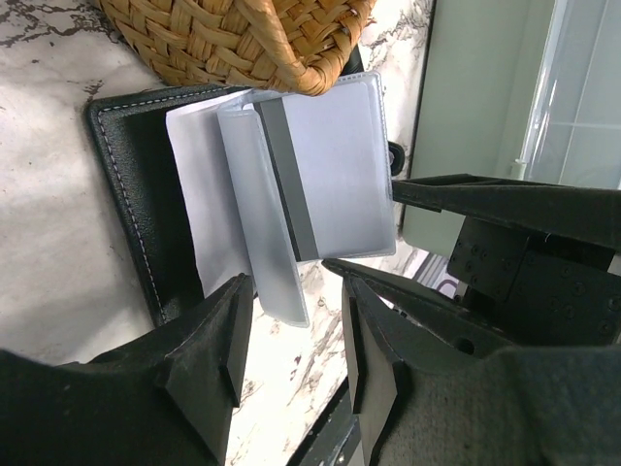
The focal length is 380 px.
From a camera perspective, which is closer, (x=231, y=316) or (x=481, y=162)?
(x=231, y=316)

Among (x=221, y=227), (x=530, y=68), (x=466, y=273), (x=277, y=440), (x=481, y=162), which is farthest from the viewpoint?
(x=481, y=162)

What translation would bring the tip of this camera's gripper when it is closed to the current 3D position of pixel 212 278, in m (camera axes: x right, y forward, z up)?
(-0.038, 0.019, 0.001)

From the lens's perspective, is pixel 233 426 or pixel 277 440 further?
pixel 277 440

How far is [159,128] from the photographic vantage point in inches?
5.21

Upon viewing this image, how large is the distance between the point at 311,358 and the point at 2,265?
0.235 metres

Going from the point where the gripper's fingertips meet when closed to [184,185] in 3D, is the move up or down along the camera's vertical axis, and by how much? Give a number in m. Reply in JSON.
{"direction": "up", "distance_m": 0.038}

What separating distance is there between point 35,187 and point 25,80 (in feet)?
0.094

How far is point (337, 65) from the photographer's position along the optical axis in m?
0.110

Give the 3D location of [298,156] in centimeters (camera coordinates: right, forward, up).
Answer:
(-0.7, 17.4, 3.7)

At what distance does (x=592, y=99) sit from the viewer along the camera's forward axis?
326mm

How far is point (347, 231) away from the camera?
0.641ft

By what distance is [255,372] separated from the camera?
0.765ft

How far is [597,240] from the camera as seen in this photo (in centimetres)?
13.9

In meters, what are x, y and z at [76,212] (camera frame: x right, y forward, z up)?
(-0.075, 0.118, 0.008)

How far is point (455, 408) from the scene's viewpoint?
0.048 m

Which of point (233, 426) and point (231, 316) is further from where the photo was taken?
point (233, 426)

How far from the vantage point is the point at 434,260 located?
68.3 cm

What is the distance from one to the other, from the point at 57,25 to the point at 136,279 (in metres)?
0.084

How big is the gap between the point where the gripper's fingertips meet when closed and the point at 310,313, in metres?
0.140

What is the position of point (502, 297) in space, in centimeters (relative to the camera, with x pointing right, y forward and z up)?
(9.4, 18.9, -3.0)

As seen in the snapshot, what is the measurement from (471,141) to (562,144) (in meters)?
0.079

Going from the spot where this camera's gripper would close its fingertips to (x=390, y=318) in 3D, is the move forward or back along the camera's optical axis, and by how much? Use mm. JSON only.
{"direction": "back", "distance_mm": 50}

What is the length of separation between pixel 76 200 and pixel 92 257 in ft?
0.066

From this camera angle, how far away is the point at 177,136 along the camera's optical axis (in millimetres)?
136

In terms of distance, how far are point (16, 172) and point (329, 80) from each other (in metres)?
0.090

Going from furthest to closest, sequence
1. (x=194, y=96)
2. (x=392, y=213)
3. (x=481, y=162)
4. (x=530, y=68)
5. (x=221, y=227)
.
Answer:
(x=481, y=162), (x=530, y=68), (x=392, y=213), (x=221, y=227), (x=194, y=96)
